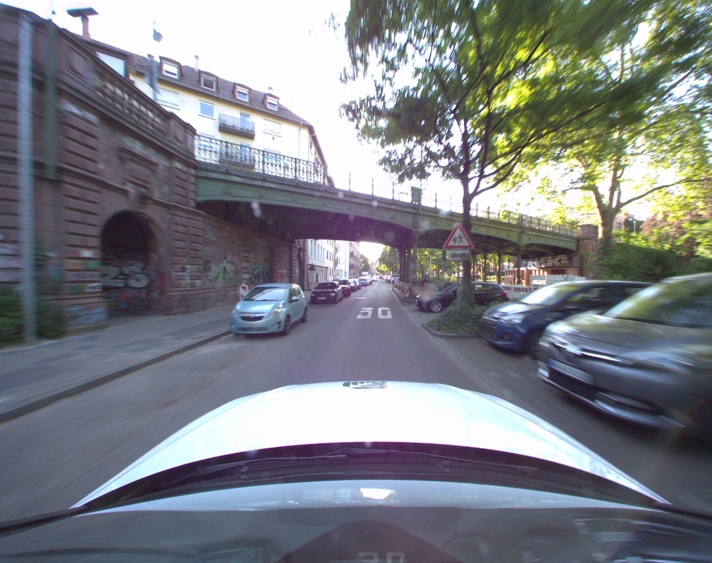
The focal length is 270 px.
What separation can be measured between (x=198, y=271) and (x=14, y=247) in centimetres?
542

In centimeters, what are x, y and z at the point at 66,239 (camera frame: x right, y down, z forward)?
(-755, -101, 683)

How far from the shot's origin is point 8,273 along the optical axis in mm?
6178

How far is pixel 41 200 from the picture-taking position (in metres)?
6.53

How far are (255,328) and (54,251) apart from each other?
17.3 feet

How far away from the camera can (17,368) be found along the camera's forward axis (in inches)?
178

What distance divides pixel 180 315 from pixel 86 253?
12.8 feet

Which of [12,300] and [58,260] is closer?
[12,300]

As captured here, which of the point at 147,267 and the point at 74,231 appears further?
the point at 147,267

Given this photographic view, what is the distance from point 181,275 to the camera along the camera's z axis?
1073 cm

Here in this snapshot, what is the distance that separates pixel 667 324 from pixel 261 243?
59.7 ft

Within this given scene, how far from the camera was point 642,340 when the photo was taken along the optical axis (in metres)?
2.60

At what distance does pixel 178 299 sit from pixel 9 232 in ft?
15.8

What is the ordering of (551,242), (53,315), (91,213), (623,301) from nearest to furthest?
(623,301) < (53,315) < (91,213) < (551,242)

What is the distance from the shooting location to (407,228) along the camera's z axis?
1776 centimetres

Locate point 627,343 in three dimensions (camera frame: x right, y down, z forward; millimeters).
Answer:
(2662, 623, 2665)

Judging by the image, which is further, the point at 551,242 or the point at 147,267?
the point at 551,242

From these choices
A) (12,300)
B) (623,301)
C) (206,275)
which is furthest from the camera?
(206,275)

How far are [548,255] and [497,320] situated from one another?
150 feet

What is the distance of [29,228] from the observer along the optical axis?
20.4ft

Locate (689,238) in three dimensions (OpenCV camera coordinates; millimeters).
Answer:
(14343, -1781, 11630)

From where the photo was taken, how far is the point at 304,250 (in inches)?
1088

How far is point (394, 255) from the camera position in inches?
1776
